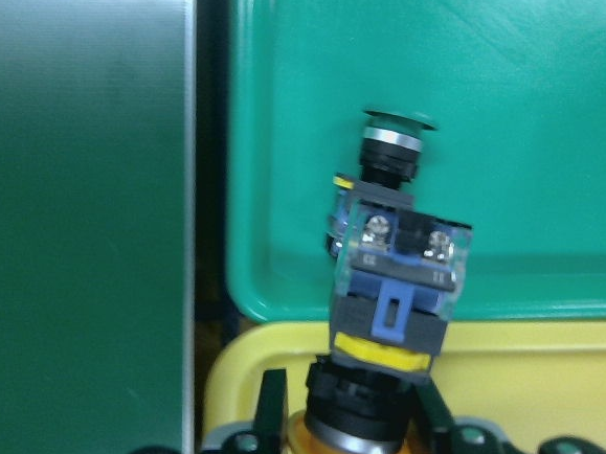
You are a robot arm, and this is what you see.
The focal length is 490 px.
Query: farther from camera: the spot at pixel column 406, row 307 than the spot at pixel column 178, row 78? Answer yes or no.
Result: No.
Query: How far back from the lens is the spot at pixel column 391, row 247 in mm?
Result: 136 millimetres.
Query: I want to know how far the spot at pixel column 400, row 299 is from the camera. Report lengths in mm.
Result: 134 millimetres.
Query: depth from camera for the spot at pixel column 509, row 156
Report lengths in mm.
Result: 265 millimetres.
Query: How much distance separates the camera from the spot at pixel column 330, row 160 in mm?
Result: 255 millimetres.
